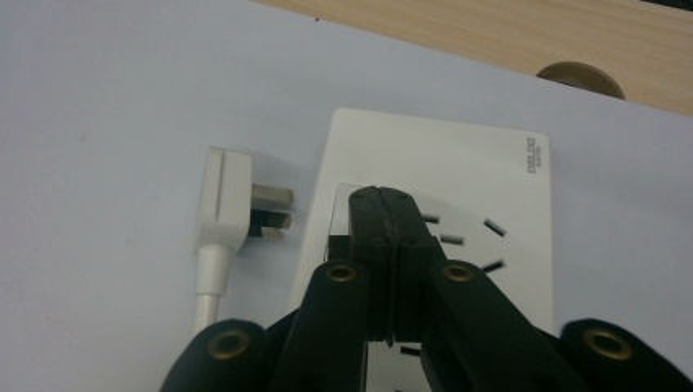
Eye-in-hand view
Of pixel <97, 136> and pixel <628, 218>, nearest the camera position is pixel <628, 218>.
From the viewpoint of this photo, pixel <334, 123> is 5.7 inches away.
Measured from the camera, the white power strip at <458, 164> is 5.3 inches away.
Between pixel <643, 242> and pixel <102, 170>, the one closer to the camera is pixel <643, 242>.
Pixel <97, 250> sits 6.1 inches from the camera.
